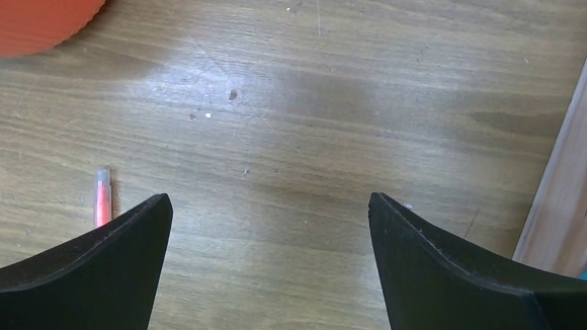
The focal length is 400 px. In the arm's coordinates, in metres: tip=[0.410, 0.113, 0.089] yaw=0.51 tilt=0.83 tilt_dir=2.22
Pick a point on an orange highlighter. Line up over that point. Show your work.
Orange highlighter: at (102, 184)
Where the gripper would land: (293, 179)
Gap right in the image: about -0.112 m
Gap up in the image: about -0.004 m
Image right, in the arm's axes = (cos(yaw), sin(yaw)) = (cos(0.51), sin(0.51)) = (0.873, 0.488)
Image up, in the arm's axes = (-sin(yaw), cos(yaw)) = (-0.488, 0.873)
Move = gap right * image right + gap up * image up = -0.112 * (0.873, 0.488) + (-0.004) * (-0.488, 0.873) = (-0.096, -0.058) m
Goal = tip + move = (0.410, 0.113) + (-0.096, -0.058) = (0.314, 0.055) m
Length of the move = sqrt((-0.096)^2 + (-0.058)^2) = 0.112 m
Lined up before moving (within 0.02 m)? 0.112 >= 0.02, so no
